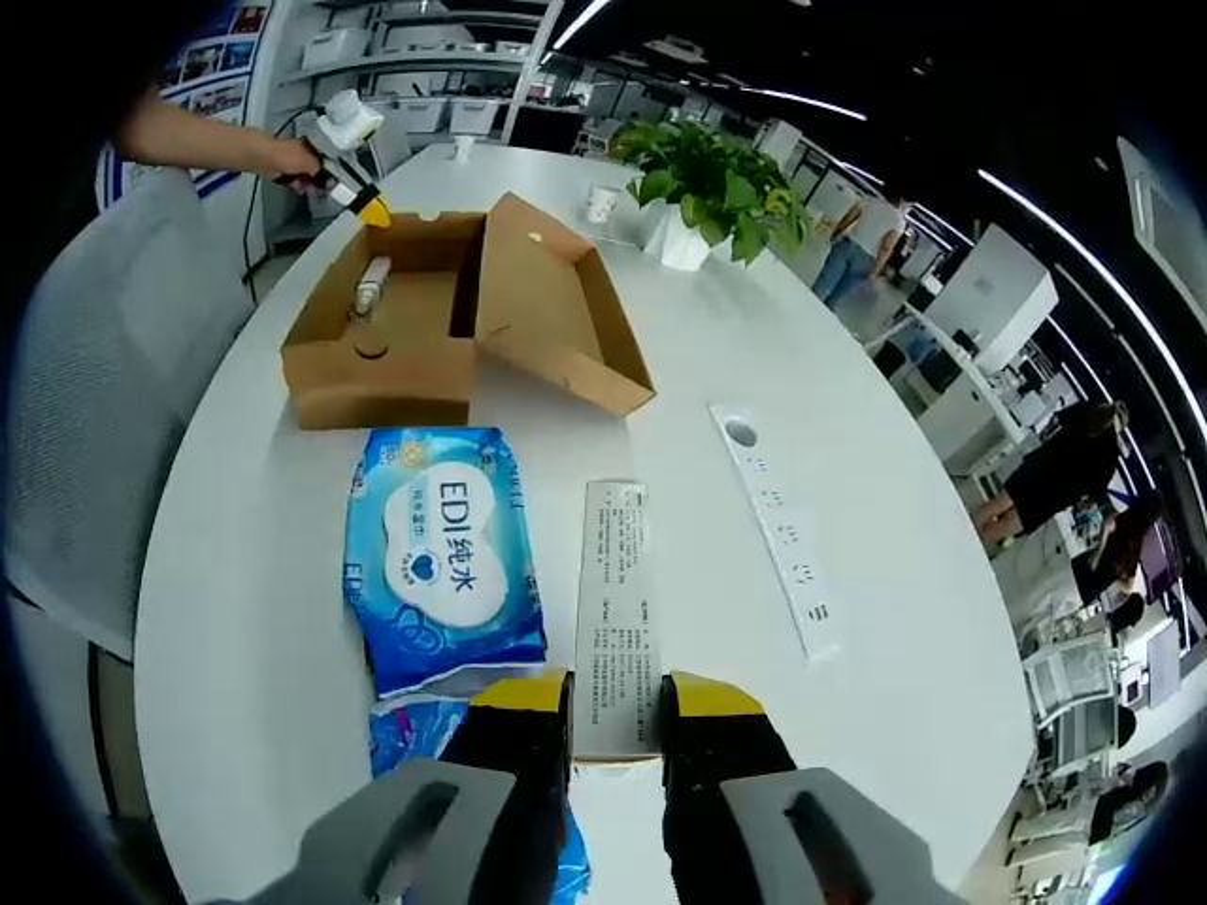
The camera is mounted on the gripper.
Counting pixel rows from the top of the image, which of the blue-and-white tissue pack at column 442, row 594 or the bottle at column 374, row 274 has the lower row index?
the bottle
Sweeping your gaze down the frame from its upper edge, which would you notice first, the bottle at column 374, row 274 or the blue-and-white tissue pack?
the bottle
